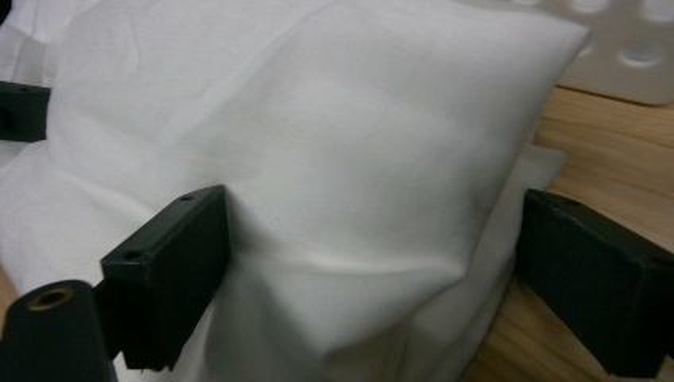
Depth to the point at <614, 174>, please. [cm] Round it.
Approximately 10cm
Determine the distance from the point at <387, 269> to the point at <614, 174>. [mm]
Approximately 75mm
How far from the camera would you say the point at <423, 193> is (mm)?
Approximately 88mm
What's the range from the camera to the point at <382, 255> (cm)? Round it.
Approximately 9cm
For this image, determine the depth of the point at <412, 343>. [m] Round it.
Approximately 0.08m
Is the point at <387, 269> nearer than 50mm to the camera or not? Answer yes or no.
No
